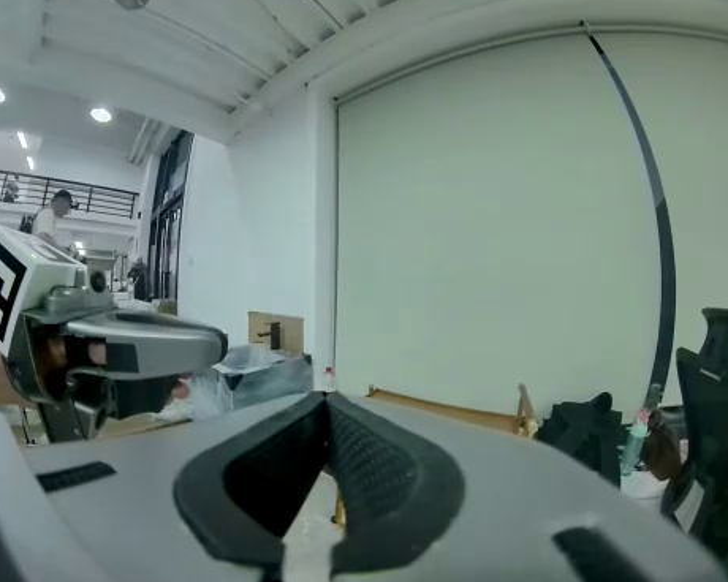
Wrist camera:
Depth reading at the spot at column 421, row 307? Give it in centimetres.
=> Somewhere near 123 cm.
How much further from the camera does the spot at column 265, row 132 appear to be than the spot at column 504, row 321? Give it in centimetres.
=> Depth difference is 57 cm.
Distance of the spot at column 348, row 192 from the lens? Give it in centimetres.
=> Maybe 144 cm.
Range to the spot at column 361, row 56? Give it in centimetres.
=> 111 cm or so.
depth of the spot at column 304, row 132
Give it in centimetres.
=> The spot at column 304, row 132 sits about 140 cm away.
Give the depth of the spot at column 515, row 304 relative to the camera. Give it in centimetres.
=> 103 cm from the camera.
